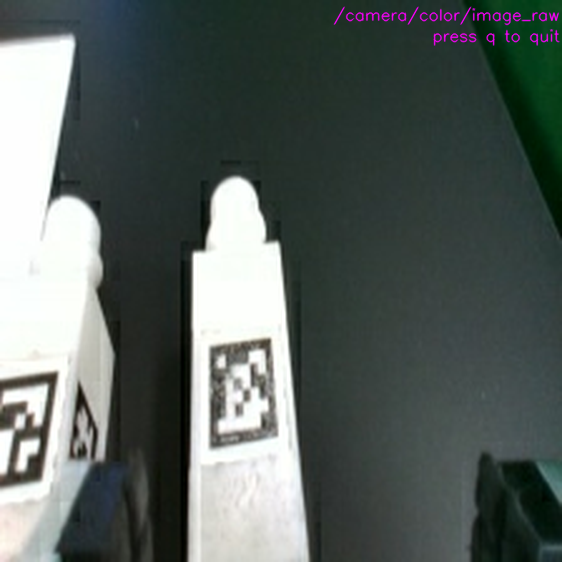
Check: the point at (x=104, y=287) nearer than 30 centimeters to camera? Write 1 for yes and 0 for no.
1
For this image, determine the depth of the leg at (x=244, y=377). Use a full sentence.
In camera coordinates, the leg at (x=244, y=377) has a depth of 11.6 centimeters.
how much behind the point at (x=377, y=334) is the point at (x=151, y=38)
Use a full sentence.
Along the optical axis, the point at (x=151, y=38) is offset behind the point at (x=377, y=334) by 6.4 centimeters.
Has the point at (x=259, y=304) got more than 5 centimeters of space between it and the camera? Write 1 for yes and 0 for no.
1
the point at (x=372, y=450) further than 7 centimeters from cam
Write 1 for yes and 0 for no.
1
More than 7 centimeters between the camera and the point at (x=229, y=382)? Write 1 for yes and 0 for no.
1
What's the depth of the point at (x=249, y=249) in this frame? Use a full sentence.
Relative to the camera, the point at (x=249, y=249) sits at a depth of 13.6 centimeters.
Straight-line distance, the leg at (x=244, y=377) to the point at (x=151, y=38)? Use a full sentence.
In the real scene, the leg at (x=244, y=377) and the point at (x=151, y=38) are separated by 15.9 centimeters, point to point.
